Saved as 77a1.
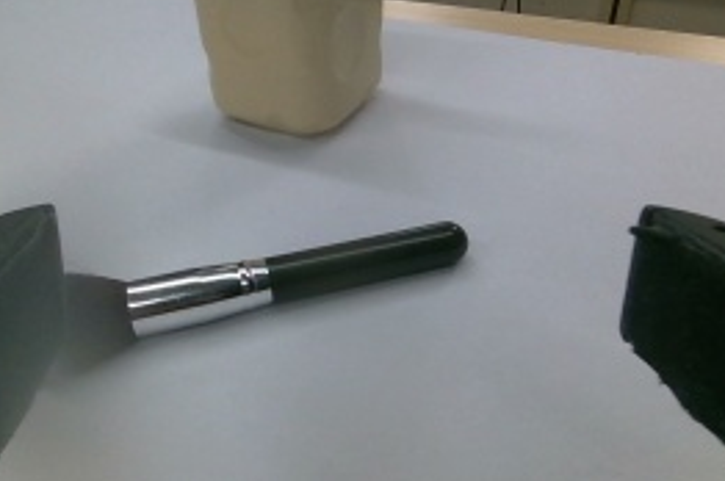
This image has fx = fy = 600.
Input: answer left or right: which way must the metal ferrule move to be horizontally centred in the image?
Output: Right
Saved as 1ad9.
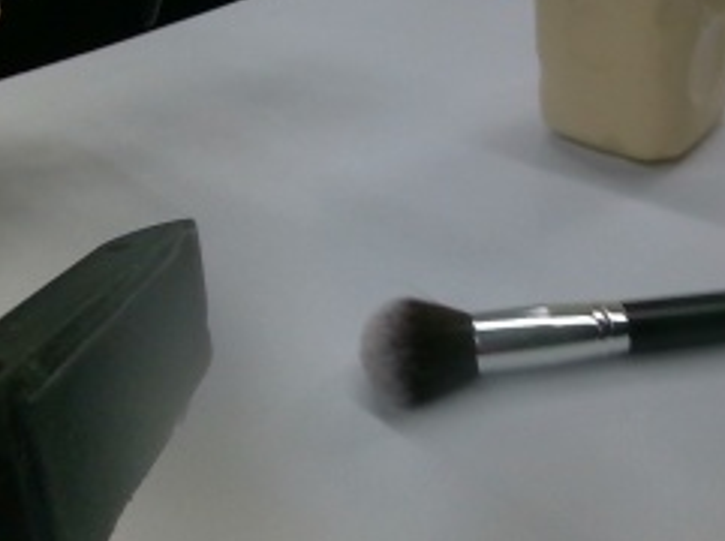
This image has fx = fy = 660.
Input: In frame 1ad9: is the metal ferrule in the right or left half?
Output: Right
